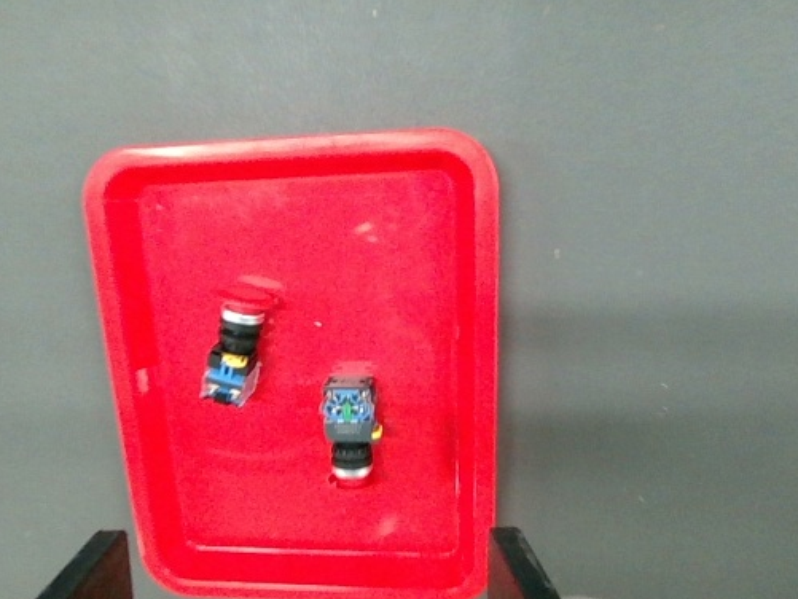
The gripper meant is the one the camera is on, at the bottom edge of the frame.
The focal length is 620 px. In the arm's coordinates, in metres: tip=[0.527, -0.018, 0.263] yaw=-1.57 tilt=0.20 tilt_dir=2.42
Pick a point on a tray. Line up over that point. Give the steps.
Tray: pixel (298, 577)
Going straight down, the gripper lands at: (388, 333)
Error right in the picture ≈ -0.069 m
Error up in the picture ≈ -0.194 m
Picture right, in the arm's axes = (cos(yaw), sin(yaw)) = (cos(-1.57), sin(-1.57)) = (0.001, -1.000)
Picture up, in the arm's axes = (-sin(yaw), cos(yaw)) = (1.000, 0.001)
Move = error right · picture right + error up · picture up = -0.069 · (0.001, -1.000) + (-0.194) · (1.000, 0.001) = (-0.194, 0.069) m
Goal = tip + move = (0.527, -0.018) + (-0.194, 0.069) = (0.333, 0.051) m
Length of the move = √((-0.194)² + 0.069²) = 0.206 m
Lined up to begin with (within 0.02 m)? 0.206 ≥ 0.02, so no
